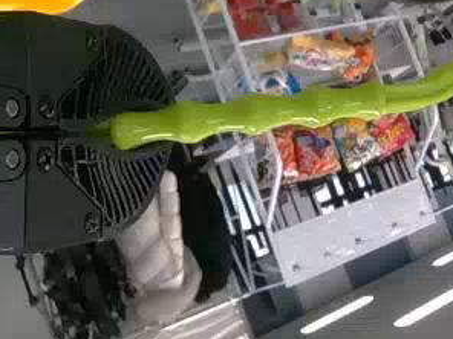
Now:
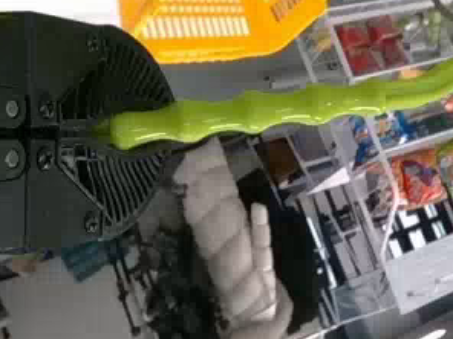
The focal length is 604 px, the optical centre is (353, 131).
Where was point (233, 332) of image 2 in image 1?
[140, 301]
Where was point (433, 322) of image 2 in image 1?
[362, 289]
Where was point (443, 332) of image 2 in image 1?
[370, 298]
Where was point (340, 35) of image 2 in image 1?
out of view
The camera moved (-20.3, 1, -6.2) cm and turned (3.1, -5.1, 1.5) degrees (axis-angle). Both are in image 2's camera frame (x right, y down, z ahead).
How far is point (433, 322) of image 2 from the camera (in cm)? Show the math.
Match in image 1: (362, 289)
Lens distortion: small
Corrected for the turn = (362, 289) rotated by (-3.1, 5.1, -1.5) degrees = (421, 324)
Parallax in x = 421 - 433 = -12 px
Pixels from centre = 421 - 353 = 68 px
Depth = (focal length · move right - pixels from centre · move ahead) / parallax = (604 · (-20.3) - 68 · (-6.2)) / (-12) = (-12261.2 - (-421.6)) / (-12) = -11839.6 / (-12) = 986.6 cm
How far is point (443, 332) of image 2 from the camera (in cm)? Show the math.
Match in image 1: (370, 298)
Lens distortion: small
Corrected for the turn = (370, 298) rotated by (-3.1, 5.1, -1.5) degrees = (430, 334)
Parallax in x = 430 - 443 = -13 px
Pixels from centre = 430 - 353 = 77 px
Depth = (focal length · move right - pixels from centre · move ahead) / parallax = (604 · (-20.3) - 77 · (-6.2)) / (-13) = (-12261.2 - (-477.4)) / (-13) = -11783.8 / (-13) = 906.4 cm
